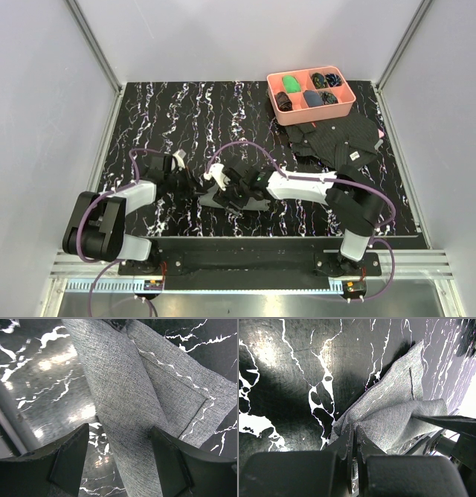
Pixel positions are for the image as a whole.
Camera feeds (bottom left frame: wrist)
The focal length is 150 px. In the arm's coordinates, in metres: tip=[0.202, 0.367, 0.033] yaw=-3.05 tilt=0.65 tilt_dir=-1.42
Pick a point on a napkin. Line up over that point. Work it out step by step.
Napkin: pixel (122, 400)
Spot straight below the gripper: (118, 428)
Error right in the picture ≈ 0.005 m
Error up in the picture ≈ 0.030 m
Picture right, in the arm's axes = (cos(yaw), sin(yaw)) = (cos(-3.05), sin(-3.05)) = (-0.996, -0.091)
Picture up, in the arm's axes = (-sin(yaw), cos(yaw)) = (0.091, -0.996)
Move = error right × picture right + error up × picture up = 0.005 × (-0.996, -0.091) + 0.030 × (0.091, -0.996) = (-0.002, -0.030) m
New position = tip + move = (0.202, 0.367) + (-0.002, -0.030) = (0.200, 0.337) m
Length of the move = √((-0.002)² + (-0.030)²) = 0.030 m
Already lined up (within 0.02 m)? 0.030 ≥ 0.02, so no
